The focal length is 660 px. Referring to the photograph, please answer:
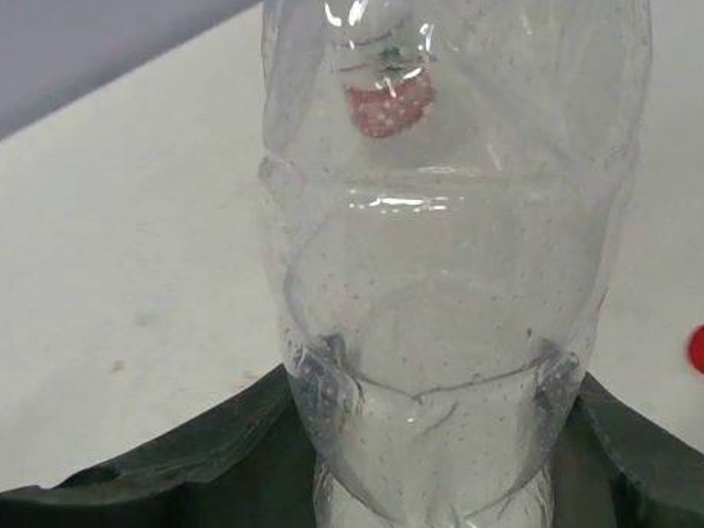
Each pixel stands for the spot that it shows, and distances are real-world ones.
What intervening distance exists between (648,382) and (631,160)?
17.5 centimetres

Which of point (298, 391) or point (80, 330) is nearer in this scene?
point (298, 391)

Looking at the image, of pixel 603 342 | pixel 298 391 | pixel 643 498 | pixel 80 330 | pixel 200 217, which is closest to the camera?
pixel 643 498

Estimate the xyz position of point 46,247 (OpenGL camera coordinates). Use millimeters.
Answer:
(-229, 12, -548)

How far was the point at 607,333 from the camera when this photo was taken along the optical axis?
0.40 meters

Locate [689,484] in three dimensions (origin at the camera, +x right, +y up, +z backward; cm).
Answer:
(3.6, -2.4, -6.6)

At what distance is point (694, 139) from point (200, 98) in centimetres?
41.2

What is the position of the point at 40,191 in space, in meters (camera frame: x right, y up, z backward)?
(-0.249, 0.058, -0.584)

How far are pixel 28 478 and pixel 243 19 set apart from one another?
0.43 m

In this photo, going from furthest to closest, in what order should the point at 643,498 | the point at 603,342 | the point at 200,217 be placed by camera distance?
the point at 200,217 > the point at 603,342 > the point at 643,498

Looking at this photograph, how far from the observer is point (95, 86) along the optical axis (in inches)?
25.68

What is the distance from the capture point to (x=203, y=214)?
0.53 meters

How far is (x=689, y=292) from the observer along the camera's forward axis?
1.310 ft

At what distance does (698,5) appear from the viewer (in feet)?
1.76

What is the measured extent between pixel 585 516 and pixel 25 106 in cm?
65.5

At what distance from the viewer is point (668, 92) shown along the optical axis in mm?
494

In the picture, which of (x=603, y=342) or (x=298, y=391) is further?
(x=603, y=342)

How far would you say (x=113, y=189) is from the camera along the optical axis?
0.57 meters

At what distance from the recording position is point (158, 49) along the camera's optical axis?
658mm

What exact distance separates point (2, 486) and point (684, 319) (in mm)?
439

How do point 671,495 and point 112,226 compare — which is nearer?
point 671,495

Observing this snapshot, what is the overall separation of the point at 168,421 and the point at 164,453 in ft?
1.22

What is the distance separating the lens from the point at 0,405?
1.565ft
